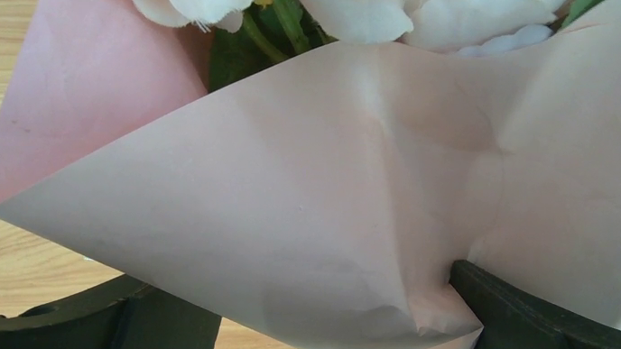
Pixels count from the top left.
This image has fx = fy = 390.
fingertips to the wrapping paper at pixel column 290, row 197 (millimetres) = 56
